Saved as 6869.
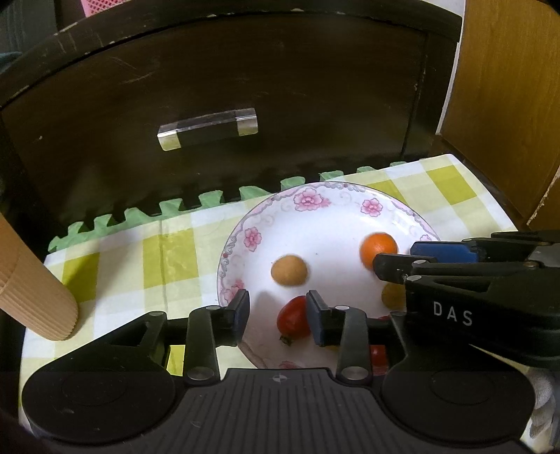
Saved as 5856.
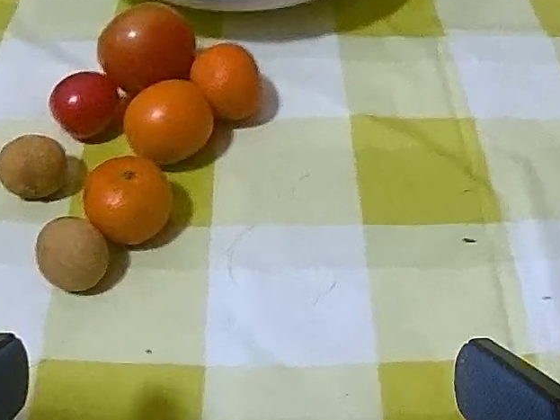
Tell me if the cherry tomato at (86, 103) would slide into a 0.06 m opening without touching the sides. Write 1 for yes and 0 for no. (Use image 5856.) 1
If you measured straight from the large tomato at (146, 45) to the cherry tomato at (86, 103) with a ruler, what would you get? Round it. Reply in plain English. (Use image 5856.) About 0.03 m, straight-line.
